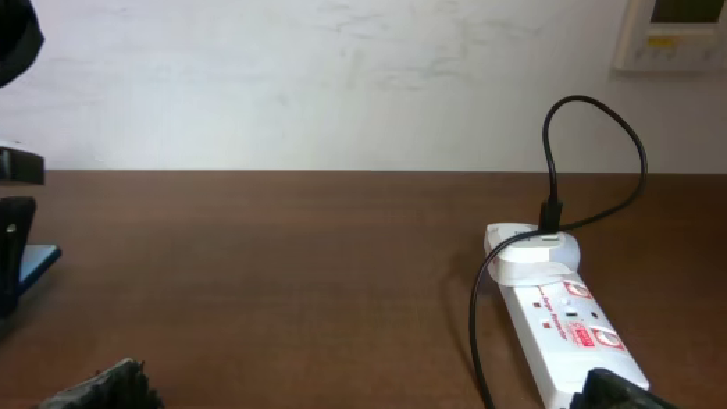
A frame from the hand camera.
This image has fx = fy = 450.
[request] How far off is pixel column 84, row 405 from pixel column 15, row 267, in centimetres? Reply in plain English.
[reply] A straight line from pixel column 15, row 267 to pixel column 84, row 405 would be 29.8 cm long.
[request] At what distance from the camera does pixel column 85, row 160 appear, in centimetres? Reply in plain English.
[reply] The camera's distance to pixel column 85, row 160 comes out to 62.2 cm.
[request] Please tell me the depth of pixel column 437, row 266 as seen from the camera. Measure in centimetres. Reply in plain English.
[reply] The distance between the lens and pixel column 437, row 266 is 42.6 cm.
[request] Quick one: pixel column 293, row 185 or pixel column 84, row 405, which is farther out from the camera? Reply in plain English.
[reply] Ranking pixel column 84, row 405 and pixel column 293, row 185 by depth, the farther comes out as pixel column 293, row 185.
